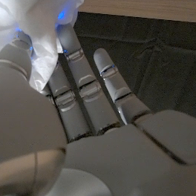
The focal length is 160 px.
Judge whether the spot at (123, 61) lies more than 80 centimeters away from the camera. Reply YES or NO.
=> NO
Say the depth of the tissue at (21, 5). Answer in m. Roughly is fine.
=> around 0.10 meters
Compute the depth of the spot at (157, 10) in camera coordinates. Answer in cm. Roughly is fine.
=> around 52 centimeters
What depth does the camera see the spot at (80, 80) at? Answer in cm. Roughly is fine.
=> around 12 centimeters
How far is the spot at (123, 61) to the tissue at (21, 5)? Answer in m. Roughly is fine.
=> around 0.53 meters
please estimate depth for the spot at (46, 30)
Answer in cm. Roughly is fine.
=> around 11 centimeters
